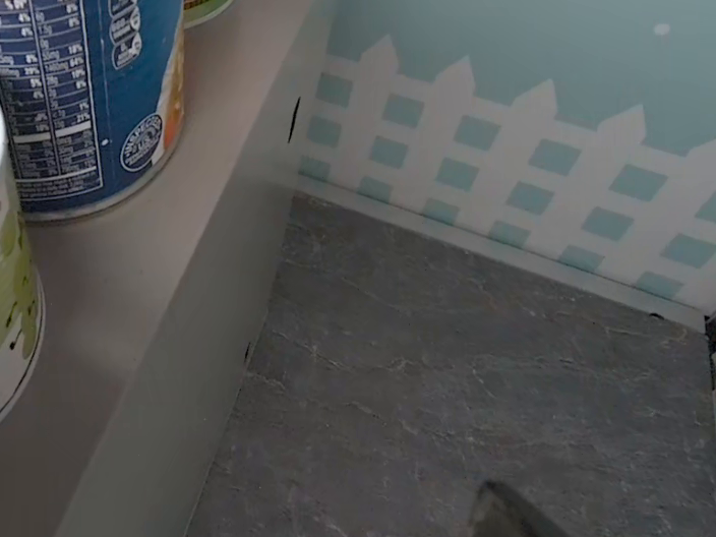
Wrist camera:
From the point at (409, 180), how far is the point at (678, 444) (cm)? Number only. 26.4
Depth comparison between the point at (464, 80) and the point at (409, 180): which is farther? point at (409, 180)
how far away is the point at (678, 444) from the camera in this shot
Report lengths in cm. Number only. 62.4
